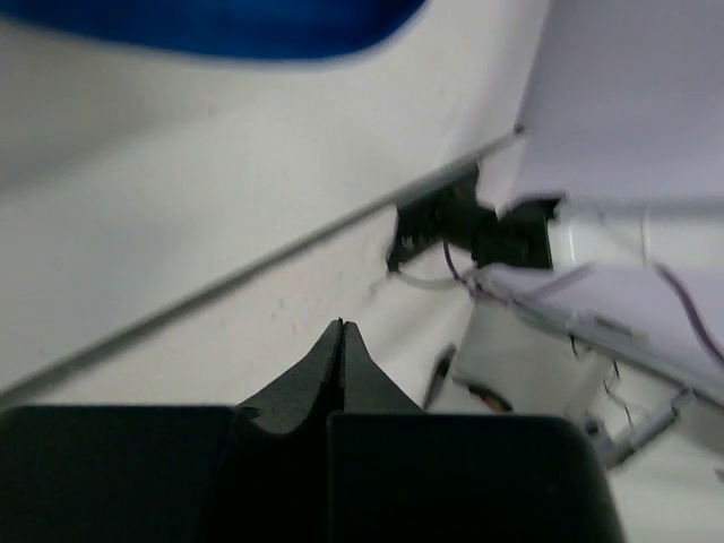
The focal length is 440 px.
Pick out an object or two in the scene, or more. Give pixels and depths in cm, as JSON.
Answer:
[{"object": "blue fabric", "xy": [227, 23], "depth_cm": 20.6}]

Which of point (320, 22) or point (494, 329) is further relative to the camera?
point (494, 329)

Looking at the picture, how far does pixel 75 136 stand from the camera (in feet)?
0.582

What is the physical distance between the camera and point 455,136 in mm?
500

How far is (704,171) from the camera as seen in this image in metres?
0.592

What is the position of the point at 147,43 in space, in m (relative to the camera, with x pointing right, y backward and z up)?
(-0.090, -0.186, 0.098)

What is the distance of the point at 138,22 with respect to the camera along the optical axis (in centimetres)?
17.9

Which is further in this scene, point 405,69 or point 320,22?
point 405,69

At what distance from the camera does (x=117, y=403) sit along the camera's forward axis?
25.7 cm

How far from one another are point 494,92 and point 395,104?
0.231 m

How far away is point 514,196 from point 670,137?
24.0cm

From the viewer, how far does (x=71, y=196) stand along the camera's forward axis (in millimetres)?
187

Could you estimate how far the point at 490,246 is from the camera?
0.488 metres

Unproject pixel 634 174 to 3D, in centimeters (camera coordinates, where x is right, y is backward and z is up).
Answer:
(40.4, -64.6, 14.7)

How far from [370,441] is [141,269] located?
0.787ft

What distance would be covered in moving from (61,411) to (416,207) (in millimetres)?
468

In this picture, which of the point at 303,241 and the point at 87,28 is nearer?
the point at 87,28

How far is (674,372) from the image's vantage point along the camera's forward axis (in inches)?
30.19
